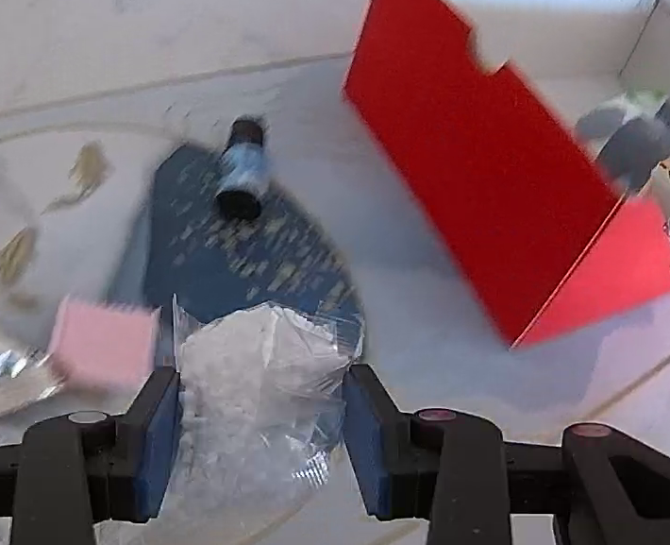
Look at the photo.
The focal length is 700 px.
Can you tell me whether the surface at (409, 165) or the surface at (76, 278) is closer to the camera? surface at (76, 278)
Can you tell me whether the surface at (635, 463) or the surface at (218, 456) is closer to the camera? surface at (635, 463)
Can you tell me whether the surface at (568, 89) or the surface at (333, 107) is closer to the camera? surface at (333, 107)
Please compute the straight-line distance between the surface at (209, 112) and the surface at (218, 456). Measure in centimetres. 30.0
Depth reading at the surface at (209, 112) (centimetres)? 40.9
